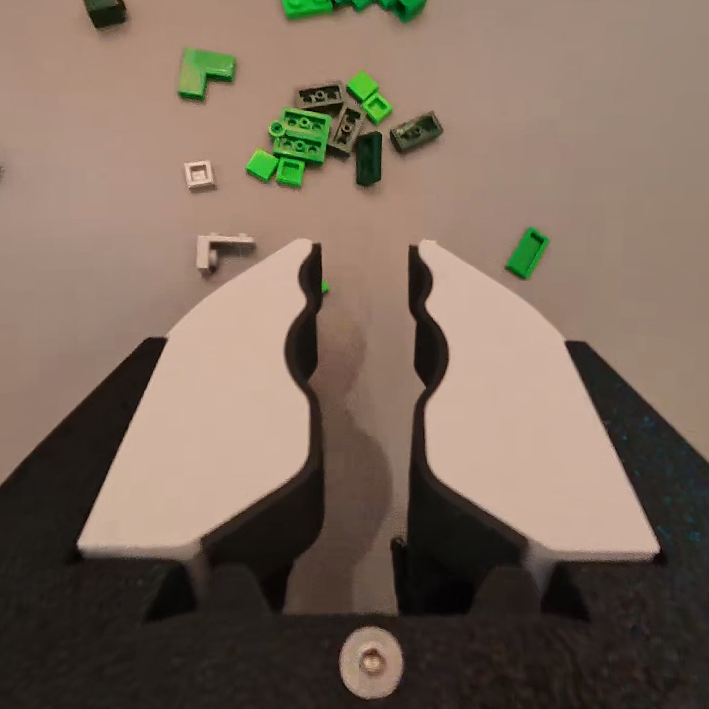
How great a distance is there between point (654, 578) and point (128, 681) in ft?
0.180

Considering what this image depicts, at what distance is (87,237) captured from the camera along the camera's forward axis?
15.8 cm

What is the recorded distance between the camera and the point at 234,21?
0.168m

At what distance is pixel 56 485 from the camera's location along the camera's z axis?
0.240ft

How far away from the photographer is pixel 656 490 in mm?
72

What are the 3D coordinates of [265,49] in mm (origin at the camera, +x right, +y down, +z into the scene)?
(-29, -103, 168)

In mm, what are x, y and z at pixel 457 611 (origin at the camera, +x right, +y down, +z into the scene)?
(30, 70, 163)

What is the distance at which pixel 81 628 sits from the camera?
6.0 centimetres

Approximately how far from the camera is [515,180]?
0.175 metres

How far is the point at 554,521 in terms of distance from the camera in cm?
6.9

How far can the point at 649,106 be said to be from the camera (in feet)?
0.599

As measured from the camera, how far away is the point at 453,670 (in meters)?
0.053

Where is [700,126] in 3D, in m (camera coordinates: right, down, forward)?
(0.126, -0.084, 0.184)
